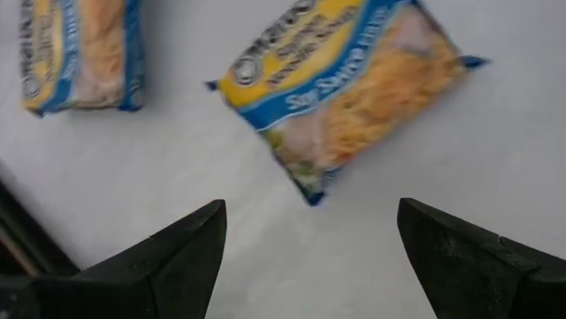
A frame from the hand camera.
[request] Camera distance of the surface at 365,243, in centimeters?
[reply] About 20.6 centimeters
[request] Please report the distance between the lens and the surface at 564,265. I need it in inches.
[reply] About 2.3 inches
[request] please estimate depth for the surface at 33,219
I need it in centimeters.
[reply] About 29.8 centimeters
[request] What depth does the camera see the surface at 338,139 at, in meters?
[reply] About 0.177 meters
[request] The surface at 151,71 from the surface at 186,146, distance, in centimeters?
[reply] About 7.0 centimeters
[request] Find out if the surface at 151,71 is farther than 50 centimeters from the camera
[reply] No
